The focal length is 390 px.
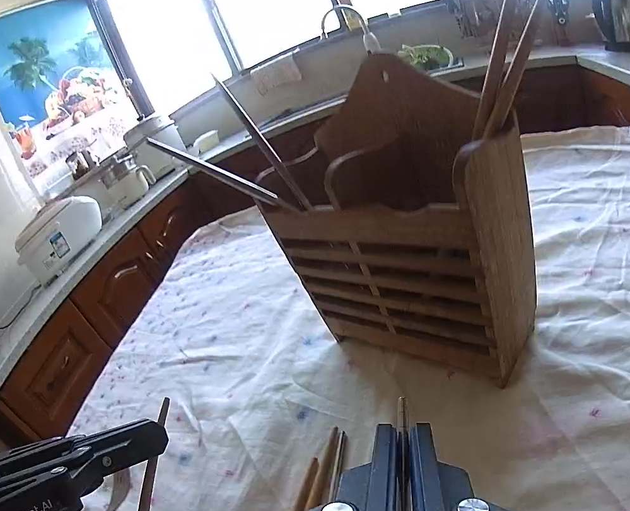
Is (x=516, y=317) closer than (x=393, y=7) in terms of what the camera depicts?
Yes

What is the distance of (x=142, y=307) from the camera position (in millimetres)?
1199

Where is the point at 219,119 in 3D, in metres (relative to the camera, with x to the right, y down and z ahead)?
(-0.526, -0.733, 1.949)

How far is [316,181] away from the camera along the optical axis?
25.7cm

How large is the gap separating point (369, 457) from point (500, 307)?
0.366ft

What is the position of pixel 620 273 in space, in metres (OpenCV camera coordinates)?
(0.216, 0.002, 0.217)

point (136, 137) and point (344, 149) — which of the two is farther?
point (136, 137)

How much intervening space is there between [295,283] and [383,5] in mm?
1621

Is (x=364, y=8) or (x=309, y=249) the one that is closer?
(x=309, y=249)

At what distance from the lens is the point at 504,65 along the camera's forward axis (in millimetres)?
154

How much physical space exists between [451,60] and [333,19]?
2.115ft

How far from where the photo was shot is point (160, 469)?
0.263 meters

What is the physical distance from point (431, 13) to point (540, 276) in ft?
5.150

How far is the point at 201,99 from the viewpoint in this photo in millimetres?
1954

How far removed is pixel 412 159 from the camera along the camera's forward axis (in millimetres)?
216

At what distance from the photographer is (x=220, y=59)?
195.4 cm

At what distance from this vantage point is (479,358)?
19.5 cm
